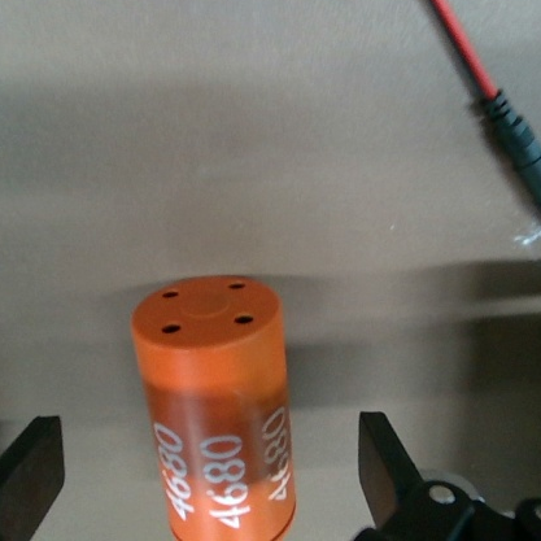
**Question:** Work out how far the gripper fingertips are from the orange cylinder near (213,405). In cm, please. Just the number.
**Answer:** 3.3

